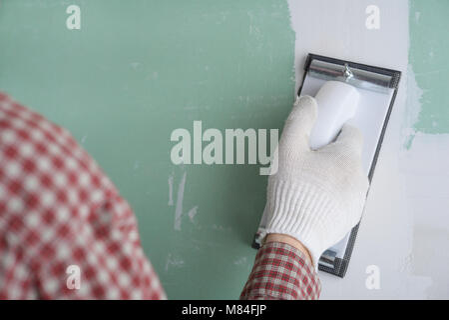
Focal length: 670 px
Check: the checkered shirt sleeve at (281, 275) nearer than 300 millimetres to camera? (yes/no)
No.
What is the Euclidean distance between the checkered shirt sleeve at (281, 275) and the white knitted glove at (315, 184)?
112 millimetres.
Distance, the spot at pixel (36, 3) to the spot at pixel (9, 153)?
434 millimetres.
